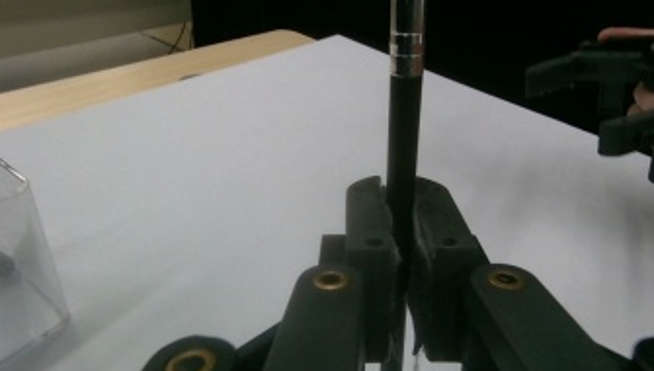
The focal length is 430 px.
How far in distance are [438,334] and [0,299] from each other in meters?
0.19

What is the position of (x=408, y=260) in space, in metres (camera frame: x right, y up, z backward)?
(0.018, -0.016, -0.091)

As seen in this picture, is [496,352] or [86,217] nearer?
[496,352]

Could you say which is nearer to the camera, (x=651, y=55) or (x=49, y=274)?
(x=49, y=274)

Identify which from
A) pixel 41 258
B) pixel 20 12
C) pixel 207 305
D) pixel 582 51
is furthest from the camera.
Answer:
pixel 20 12

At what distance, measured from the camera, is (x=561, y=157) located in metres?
0.45

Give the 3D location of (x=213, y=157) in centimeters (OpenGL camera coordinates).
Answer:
(-9.2, 2.3, -35.4)

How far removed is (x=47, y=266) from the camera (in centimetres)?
19.5

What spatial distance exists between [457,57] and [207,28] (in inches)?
31.91

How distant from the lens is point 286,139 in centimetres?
39.3

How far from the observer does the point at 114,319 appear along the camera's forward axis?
0.743ft

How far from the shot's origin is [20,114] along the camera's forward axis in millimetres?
399

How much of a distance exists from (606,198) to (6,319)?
45.8 centimetres

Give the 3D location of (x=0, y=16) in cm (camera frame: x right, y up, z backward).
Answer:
(-93.5, 48.6, -127.4)

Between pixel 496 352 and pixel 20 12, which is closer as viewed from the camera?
pixel 496 352

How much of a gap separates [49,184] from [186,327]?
0.15 meters

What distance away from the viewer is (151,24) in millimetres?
1691

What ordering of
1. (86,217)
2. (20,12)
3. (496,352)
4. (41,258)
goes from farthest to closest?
(20,12)
(86,217)
(41,258)
(496,352)

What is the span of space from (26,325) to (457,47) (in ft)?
3.39

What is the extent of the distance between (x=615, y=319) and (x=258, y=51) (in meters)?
0.52

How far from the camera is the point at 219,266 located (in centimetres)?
26.4

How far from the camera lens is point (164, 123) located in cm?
38.2

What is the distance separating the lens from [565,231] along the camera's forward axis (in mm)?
343
